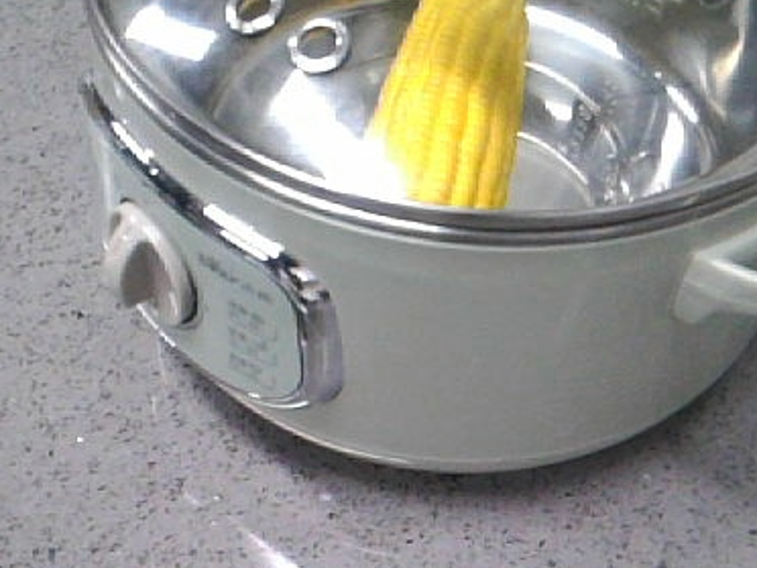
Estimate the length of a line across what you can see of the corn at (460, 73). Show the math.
True span ≈ 4.4 cm
Edge pixels: (393, 63), (522, 83)
Span in the image = sqrt((522 - 393)^2 + (83 - 63)^2) = 131 px
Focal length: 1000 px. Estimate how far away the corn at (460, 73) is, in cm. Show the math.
Distance = focal length * true span / span in the image = 1000 * 4.4 / 131 = 33.6 cm
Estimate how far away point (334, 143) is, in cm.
37.5
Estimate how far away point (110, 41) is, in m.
0.278
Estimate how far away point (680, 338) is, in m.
0.285
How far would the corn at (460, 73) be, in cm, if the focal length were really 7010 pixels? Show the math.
Distance = focal length * true span / span in the image = 7010 * 4.4 / 131 = 235.5 cm
